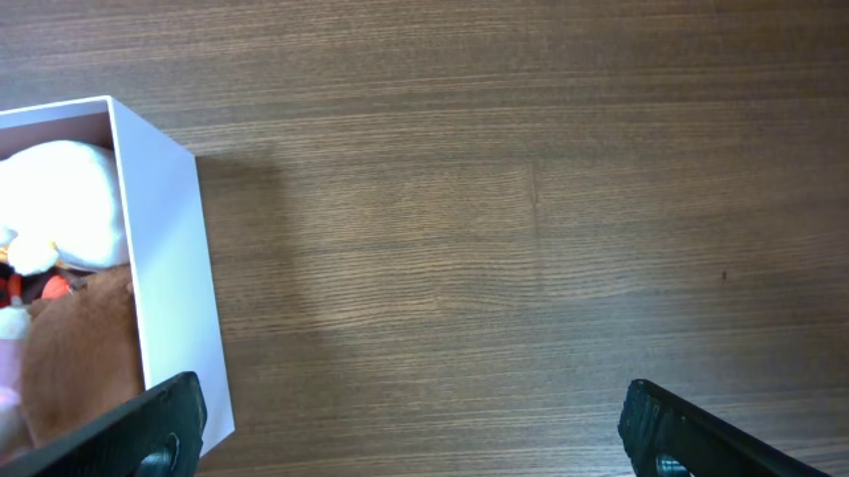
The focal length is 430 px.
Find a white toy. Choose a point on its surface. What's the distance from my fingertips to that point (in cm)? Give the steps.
Where the fingertips would meet: at (419, 395), depth ≈ 9.5 cm
White toy: at (60, 204), depth ≈ 22.0 cm
Ahead = object depth - fingertip depth = 22.0 - 9.5 = 12.5 cm
Right of the fingertips ≈ -18.6 cm
Down from the fingertips ≈ -5.2 cm
Distance = sqrt(ahead^2 + right^2 + down^2) = sqrt(12.5^2 + (-18.6)^2 + (-5.2)^2) = 23.0 cm
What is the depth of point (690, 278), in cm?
30.8
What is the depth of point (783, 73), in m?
0.34
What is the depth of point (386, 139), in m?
0.31
